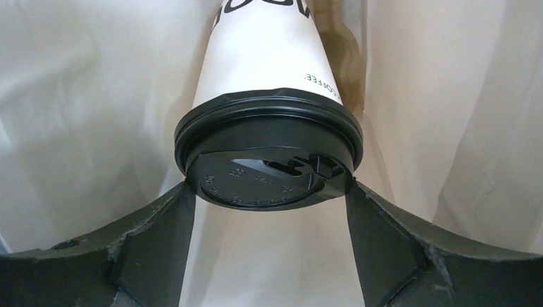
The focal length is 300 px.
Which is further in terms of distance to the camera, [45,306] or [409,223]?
[409,223]

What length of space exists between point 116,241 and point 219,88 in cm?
7.5

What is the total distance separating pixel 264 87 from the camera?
0.396 feet

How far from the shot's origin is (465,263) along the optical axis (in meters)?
0.056

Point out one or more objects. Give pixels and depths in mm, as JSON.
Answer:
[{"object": "coffee cup", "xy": [271, 50], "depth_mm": 136}]

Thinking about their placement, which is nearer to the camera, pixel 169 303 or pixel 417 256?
pixel 417 256

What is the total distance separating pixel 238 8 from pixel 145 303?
14.9 cm

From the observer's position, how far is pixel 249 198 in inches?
5.71

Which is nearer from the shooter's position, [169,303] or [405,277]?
[405,277]

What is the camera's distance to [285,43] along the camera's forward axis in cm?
14.2

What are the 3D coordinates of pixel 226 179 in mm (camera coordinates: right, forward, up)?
(-19, 130, -11)

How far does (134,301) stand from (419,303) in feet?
0.243

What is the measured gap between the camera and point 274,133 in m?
0.111

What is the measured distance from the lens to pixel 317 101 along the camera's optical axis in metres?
0.115

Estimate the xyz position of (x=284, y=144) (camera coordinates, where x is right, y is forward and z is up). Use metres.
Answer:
(0.005, 0.109, 0.003)

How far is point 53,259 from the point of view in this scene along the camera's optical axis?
5.3 cm

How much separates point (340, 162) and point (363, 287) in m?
0.051

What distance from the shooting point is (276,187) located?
0.135 metres
